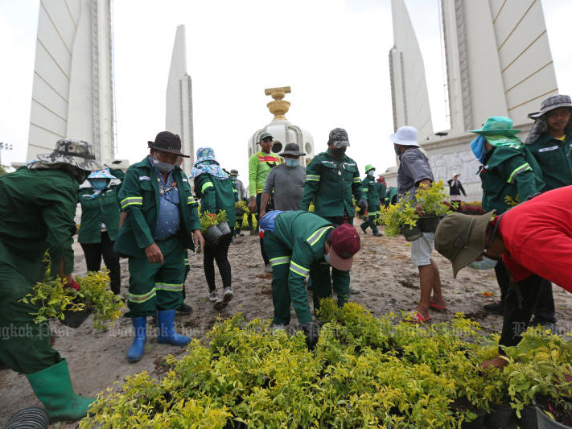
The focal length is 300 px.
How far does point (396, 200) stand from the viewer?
449cm

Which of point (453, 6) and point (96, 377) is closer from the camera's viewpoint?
point (96, 377)

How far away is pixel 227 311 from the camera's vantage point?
3.95m

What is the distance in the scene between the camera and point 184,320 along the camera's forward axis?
3.76m

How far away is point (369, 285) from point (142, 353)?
133 inches

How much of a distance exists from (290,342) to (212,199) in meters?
2.46

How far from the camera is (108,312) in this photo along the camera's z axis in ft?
8.22

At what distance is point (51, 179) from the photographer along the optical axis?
6.92ft

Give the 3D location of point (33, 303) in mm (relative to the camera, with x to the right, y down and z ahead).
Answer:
(-1688, 592, 1996)

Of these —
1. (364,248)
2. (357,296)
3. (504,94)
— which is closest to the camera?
(357,296)

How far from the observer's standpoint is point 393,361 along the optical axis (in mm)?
2117

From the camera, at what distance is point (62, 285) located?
2194 millimetres

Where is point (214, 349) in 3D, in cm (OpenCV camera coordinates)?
(-59, 112, 248)

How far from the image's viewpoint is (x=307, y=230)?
2782 millimetres

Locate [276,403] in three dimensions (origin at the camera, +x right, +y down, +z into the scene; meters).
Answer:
(-0.06, 1.15, 1.83)

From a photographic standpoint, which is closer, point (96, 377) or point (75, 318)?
point (75, 318)

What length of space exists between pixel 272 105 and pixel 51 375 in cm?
2000

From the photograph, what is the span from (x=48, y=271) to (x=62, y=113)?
15.0m

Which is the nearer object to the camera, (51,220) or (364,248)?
(51,220)

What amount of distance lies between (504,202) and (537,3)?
10482 millimetres

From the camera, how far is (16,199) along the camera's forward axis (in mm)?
2032

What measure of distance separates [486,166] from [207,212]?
3.30m

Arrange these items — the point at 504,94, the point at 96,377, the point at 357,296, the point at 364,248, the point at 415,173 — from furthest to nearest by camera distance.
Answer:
the point at 504,94, the point at 364,248, the point at 357,296, the point at 415,173, the point at 96,377
